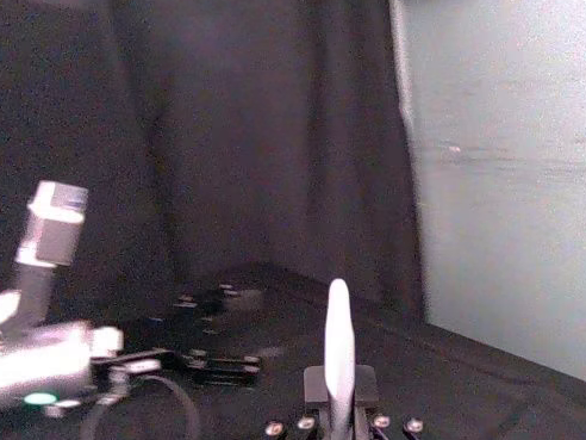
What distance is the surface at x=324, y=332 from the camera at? Its depth is about 60.8 cm.
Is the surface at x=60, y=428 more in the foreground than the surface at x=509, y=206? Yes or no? yes
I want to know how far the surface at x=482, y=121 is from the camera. The depth is 77.0 cm.
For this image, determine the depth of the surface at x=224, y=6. It's roughly 76.4 cm from the lens.
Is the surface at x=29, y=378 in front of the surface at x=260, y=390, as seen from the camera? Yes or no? yes
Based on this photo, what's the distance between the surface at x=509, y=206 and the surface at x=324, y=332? My estimate is 39.5 cm.
